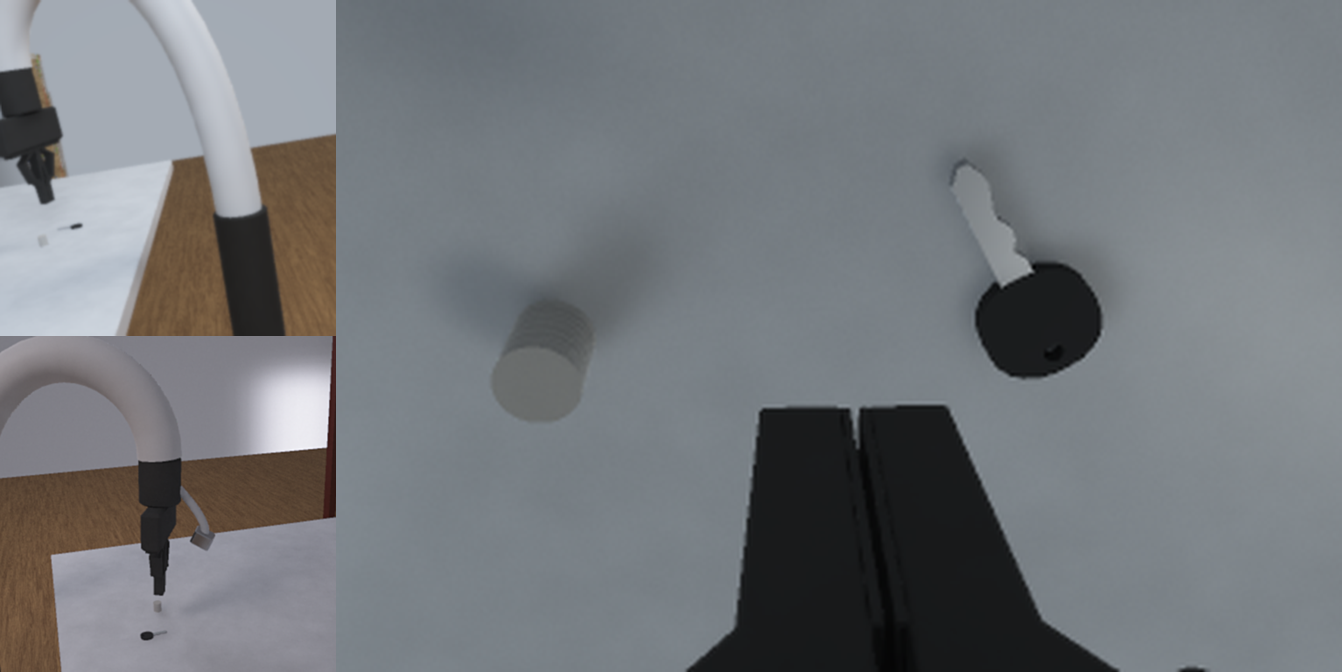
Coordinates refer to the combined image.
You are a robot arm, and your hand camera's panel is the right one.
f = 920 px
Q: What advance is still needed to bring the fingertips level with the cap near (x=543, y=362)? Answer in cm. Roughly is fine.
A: The cap near (x=543, y=362) is 5 cm ahead.
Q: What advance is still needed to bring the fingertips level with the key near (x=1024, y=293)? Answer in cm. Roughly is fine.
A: The key near (x=1024, y=293) is 6 cm ahead.
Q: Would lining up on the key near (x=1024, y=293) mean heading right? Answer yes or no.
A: Yes.
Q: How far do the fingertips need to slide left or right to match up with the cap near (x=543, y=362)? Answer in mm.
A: Around 49 mm to the left.
